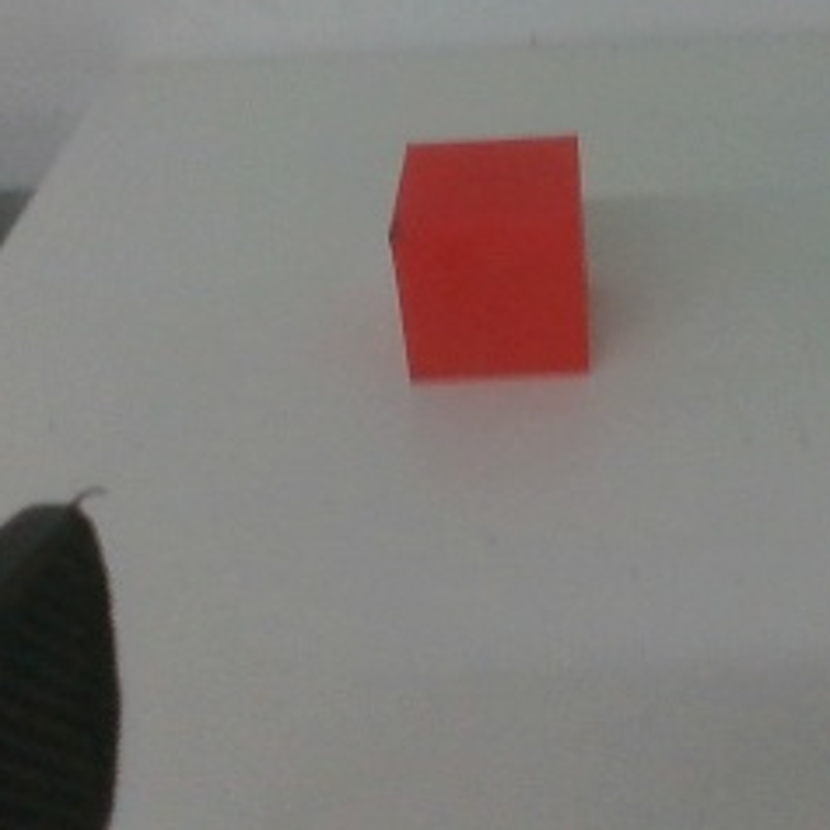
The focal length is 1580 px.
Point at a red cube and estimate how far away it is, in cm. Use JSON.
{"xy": [488, 260], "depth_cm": 42.5}
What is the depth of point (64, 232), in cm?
52.9
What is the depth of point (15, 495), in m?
0.41
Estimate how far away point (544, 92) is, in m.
0.60
